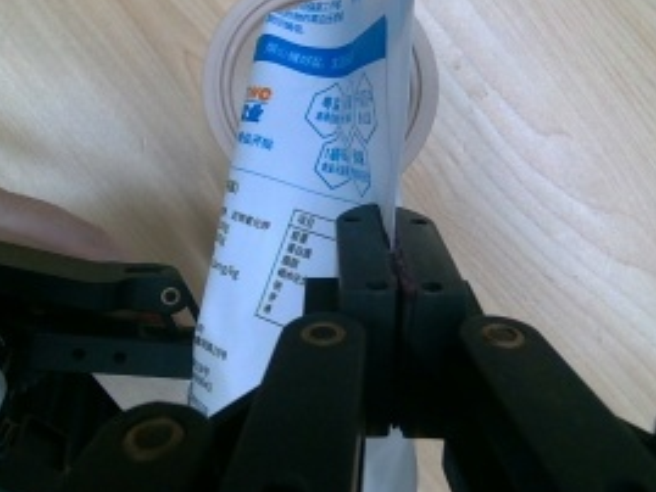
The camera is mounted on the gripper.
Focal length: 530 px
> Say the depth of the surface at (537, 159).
27.0 cm
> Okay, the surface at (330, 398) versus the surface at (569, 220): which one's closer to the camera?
the surface at (330, 398)
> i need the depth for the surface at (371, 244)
9.8 cm
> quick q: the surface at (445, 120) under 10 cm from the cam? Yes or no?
no
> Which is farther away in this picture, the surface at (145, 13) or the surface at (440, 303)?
the surface at (145, 13)
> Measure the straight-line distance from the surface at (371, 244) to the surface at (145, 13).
22.2 cm
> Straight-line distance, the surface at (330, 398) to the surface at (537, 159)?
24.2 cm
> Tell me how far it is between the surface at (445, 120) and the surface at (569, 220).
8.3 cm
